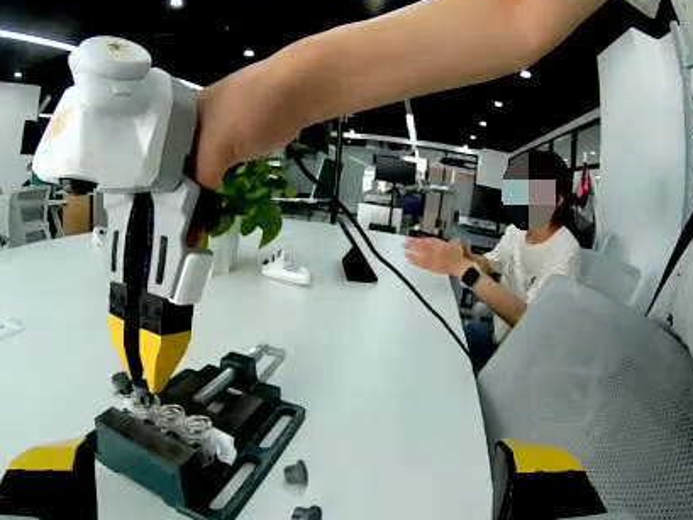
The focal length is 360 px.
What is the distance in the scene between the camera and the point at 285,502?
17.5 centimetres

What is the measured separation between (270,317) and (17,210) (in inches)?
33.36

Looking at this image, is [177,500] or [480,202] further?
[480,202]

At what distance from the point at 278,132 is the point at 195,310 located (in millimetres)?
355

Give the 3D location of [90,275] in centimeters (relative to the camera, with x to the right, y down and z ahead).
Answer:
(-46.2, 1.9, 52.6)

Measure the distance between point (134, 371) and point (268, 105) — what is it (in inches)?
6.66

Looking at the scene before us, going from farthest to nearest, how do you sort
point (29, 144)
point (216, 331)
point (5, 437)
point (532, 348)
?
1. point (29, 144)
2. point (216, 331)
3. point (532, 348)
4. point (5, 437)

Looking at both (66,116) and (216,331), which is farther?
(216,331)

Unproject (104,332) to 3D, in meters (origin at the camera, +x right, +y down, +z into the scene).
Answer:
(-0.280, 0.082, 0.338)

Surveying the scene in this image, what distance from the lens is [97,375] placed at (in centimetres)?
25.6

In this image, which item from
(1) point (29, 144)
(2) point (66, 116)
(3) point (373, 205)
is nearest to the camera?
(2) point (66, 116)

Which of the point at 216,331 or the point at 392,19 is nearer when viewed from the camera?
the point at 392,19

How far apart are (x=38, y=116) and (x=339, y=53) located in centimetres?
517.0

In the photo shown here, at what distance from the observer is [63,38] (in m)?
2.192

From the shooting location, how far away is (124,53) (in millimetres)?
108

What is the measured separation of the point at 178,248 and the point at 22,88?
502.1 cm

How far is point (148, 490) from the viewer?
0.154 m

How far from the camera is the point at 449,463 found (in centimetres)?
22.9

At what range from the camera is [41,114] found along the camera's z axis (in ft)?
9.970

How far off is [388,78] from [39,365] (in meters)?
0.381

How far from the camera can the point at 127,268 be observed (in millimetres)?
170

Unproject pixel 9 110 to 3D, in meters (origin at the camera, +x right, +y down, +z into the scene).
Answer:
(-3.871, -1.994, 2.518)

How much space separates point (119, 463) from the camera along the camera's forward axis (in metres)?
0.153
